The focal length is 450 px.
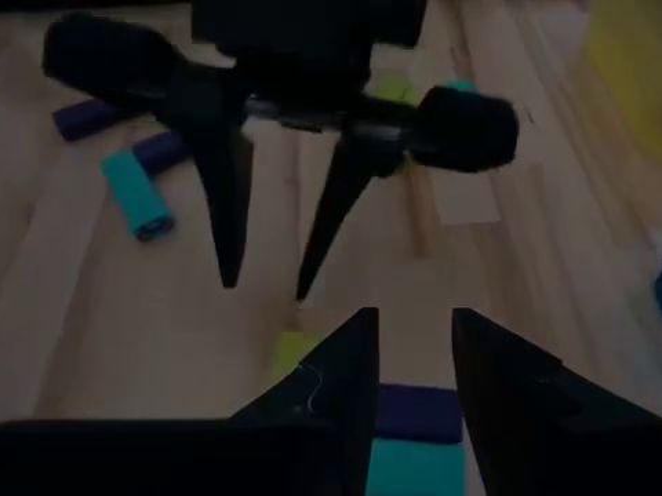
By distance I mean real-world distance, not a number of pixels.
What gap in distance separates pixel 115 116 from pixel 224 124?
231mm

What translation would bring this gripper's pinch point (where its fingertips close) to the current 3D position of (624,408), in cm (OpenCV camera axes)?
(1.8, 0.3, -5.1)

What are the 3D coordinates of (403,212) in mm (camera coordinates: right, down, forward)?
(50, -24, 303)

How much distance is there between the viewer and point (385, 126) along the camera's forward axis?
18.4 cm

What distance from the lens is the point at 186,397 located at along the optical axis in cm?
24.6

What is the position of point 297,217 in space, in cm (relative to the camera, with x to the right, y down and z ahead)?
(-2.2, -2.1, 30.8)

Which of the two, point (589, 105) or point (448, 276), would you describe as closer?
point (448, 276)

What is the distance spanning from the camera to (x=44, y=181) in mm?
346

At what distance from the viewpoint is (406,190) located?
1.029ft

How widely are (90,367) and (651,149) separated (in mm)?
401

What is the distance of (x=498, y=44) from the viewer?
1.324 ft

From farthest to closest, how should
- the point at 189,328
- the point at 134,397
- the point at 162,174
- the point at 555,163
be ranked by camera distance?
the point at 162,174
the point at 555,163
the point at 189,328
the point at 134,397

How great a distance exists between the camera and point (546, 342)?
24.3 centimetres

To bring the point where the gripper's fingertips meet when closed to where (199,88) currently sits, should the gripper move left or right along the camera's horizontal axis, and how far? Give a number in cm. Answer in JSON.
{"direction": "left", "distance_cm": 7.3}

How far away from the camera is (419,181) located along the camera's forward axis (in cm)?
31.8

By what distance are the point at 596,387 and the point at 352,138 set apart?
14.1cm

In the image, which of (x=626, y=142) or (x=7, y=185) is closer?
(x=626, y=142)

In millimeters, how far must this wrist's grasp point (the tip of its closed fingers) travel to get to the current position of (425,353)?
148

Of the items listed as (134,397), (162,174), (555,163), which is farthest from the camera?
(162,174)

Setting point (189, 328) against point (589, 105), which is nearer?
point (189, 328)

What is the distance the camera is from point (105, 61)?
0.180 metres

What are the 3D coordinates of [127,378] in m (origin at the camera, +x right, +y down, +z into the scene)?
(-0.111, 0.071, 0.255)

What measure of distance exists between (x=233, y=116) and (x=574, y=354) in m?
0.215

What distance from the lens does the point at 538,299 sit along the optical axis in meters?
0.258

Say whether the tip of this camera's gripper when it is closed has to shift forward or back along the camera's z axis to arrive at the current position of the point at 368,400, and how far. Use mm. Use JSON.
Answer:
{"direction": "back", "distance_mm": 27}

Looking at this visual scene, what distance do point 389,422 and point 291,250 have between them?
0.414 ft

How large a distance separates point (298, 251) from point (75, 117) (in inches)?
8.40
